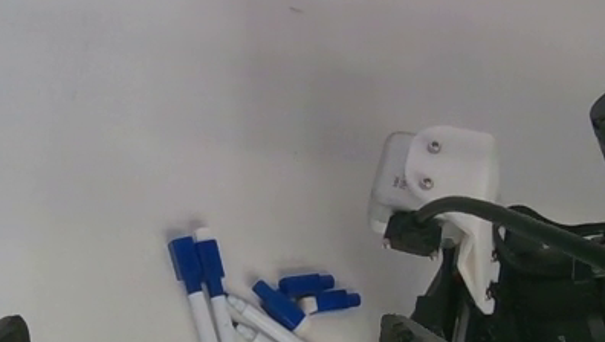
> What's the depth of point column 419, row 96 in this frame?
51.3 centimeters
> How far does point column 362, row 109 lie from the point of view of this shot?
48.5 centimeters
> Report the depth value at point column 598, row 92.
59.9 centimeters
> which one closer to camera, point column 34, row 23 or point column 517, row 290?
point column 517, row 290
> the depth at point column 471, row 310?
29.7 centimeters
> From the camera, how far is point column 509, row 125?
54.0 centimeters
